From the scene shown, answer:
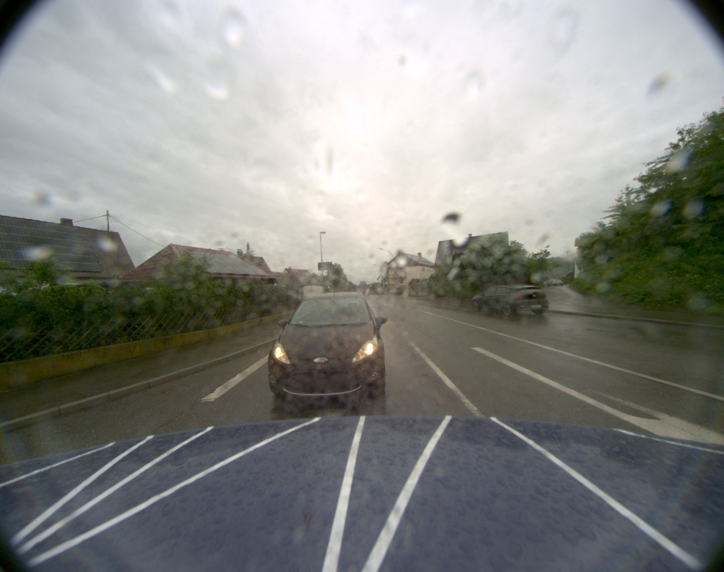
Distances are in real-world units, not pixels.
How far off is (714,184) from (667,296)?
446cm

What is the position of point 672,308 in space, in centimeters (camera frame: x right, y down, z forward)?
(1276, 82, 1049)

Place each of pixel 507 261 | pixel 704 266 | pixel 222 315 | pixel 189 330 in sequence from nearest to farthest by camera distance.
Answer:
pixel 189 330
pixel 222 315
pixel 704 266
pixel 507 261

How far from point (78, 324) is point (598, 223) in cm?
3797

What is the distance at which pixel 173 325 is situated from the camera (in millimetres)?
6879

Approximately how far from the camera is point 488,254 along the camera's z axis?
2061cm

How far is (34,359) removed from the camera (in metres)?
4.64

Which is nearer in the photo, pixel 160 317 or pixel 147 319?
pixel 147 319

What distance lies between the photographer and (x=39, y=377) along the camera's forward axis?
468 cm

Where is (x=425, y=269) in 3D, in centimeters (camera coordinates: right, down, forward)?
(1733, -538, 7059)

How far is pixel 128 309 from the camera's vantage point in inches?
236

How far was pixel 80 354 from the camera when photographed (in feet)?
17.1

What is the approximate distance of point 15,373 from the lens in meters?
4.43

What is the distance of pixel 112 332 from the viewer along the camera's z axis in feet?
18.8

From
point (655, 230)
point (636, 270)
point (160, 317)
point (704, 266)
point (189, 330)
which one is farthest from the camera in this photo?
point (636, 270)

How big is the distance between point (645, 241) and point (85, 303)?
27.9 meters

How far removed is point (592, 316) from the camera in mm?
10607

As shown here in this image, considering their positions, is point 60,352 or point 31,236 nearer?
point 60,352

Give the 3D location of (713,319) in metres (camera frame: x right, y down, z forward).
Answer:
(12.49, 1.09, 9.08)

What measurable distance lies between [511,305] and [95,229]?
35252 millimetres

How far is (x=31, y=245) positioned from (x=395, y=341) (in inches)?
1156

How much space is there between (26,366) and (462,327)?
11.3 m

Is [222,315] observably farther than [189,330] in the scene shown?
Yes
